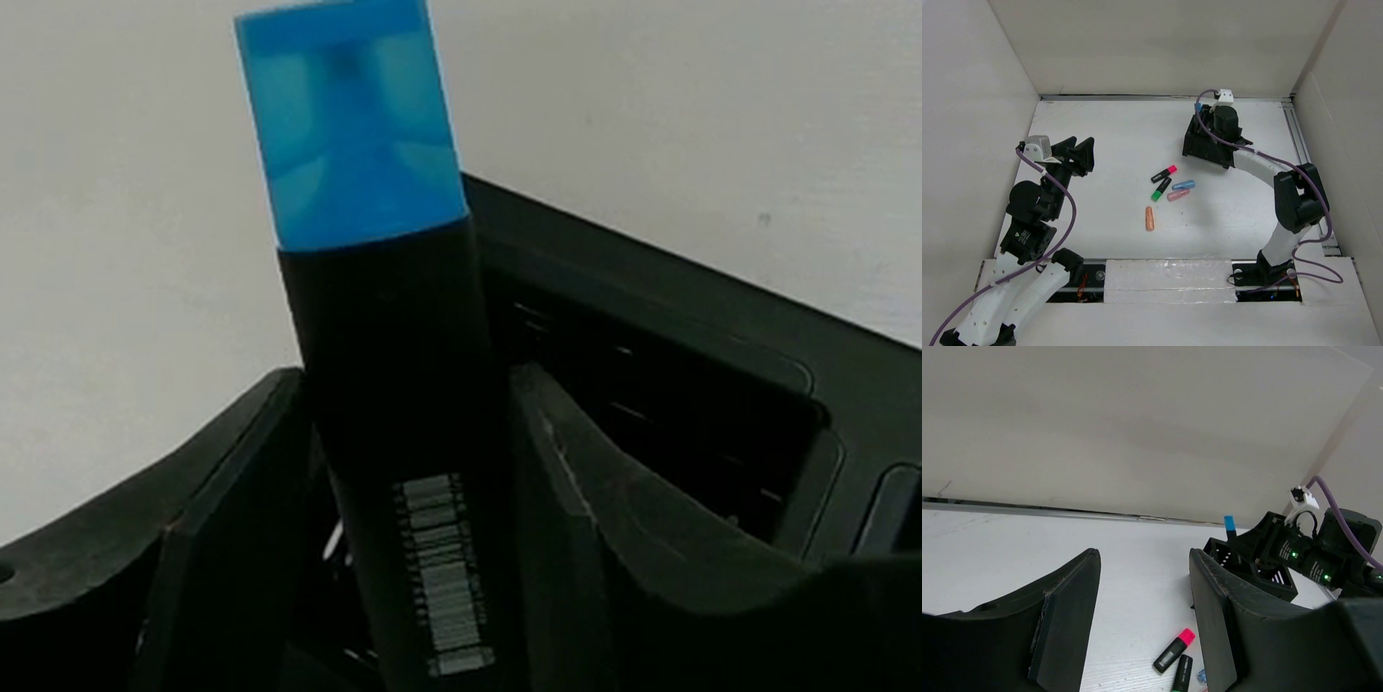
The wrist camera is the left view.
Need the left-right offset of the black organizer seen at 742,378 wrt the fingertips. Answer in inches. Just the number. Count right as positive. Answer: 2.2
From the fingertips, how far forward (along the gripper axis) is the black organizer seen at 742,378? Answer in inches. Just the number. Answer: 0.4
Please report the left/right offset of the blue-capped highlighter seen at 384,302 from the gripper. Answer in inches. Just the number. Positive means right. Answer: -0.1
